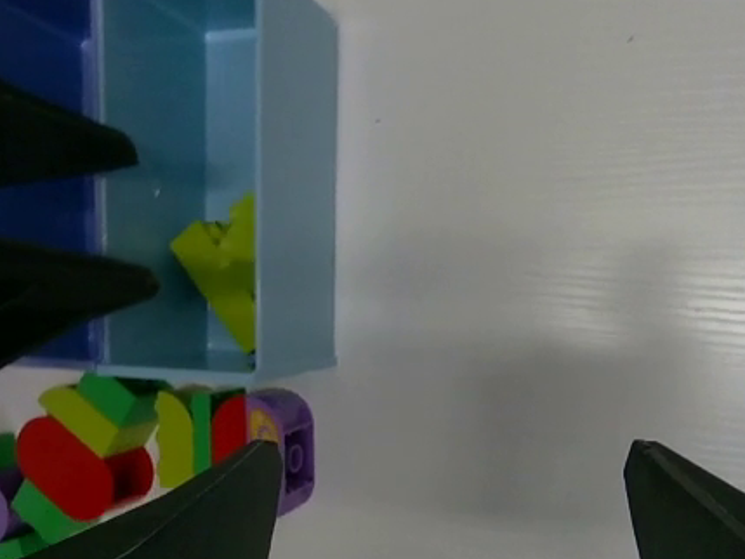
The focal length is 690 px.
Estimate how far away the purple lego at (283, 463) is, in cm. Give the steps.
Real size ~ 5.8 cm
Endpoints: (278, 390), (287, 513)
Apparent size = sqrt((287 - 278)**2 + (513 - 390)**2) = 123 px
Distance = focal length * real size / apparent size = 690 * 5.8 / 123 = 32.5 cm
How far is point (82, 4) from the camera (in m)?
0.309
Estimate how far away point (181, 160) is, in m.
0.323
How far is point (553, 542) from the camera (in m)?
0.313
